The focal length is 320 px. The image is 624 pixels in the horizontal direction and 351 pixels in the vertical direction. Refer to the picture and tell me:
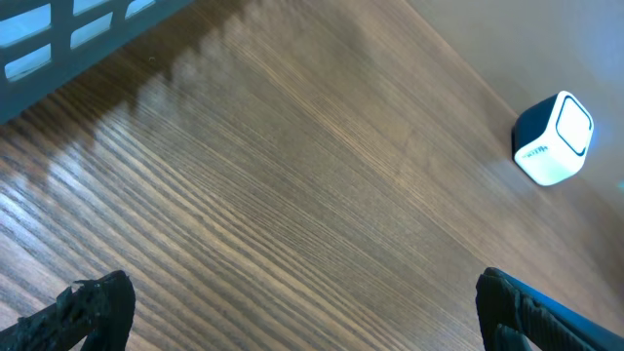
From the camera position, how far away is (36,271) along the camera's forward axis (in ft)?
0.482

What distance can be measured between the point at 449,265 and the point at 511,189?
0.720ft

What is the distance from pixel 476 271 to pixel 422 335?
113 mm

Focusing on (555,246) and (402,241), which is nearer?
(402,241)

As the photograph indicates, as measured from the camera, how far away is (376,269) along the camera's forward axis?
10.09 inches

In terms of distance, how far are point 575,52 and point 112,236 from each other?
2.185 ft

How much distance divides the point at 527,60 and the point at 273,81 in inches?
19.22

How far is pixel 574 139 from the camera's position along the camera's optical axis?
18.50 inches

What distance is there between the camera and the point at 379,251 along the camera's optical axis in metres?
0.266

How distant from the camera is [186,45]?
9.71 inches

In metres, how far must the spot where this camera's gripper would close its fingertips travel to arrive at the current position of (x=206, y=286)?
0.112

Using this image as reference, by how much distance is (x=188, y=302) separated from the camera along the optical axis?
0.175m

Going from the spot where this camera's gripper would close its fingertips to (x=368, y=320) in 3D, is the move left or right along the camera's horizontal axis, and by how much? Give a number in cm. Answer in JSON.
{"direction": "right", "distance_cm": 4.2}

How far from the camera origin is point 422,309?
0.869 ft

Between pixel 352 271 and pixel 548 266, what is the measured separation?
1.092 feet

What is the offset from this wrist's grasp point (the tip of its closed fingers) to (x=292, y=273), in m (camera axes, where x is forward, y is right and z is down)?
(0.121, -0.013, 0.033)

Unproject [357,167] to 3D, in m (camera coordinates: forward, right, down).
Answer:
(0.295, 0.041, -0.009)

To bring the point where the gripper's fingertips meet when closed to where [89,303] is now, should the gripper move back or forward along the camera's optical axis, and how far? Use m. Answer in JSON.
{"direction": "back", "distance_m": 0.023}

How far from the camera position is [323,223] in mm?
247

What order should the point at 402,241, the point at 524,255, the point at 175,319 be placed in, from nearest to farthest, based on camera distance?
the point at 175,319 → the point at 402,241 → the point at 524,255

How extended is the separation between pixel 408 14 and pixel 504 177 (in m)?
0.299

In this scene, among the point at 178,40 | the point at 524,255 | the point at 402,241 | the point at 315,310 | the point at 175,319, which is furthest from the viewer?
the point at 524,255

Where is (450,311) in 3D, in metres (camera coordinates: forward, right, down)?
(0.282, 0.124, 0.121)

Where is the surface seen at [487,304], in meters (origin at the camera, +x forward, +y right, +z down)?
(0.085, 0.047, 0.035)

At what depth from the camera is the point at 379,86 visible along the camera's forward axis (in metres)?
0.374

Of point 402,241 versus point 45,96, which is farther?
point 402,241

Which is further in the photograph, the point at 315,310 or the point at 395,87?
the point at 395,87
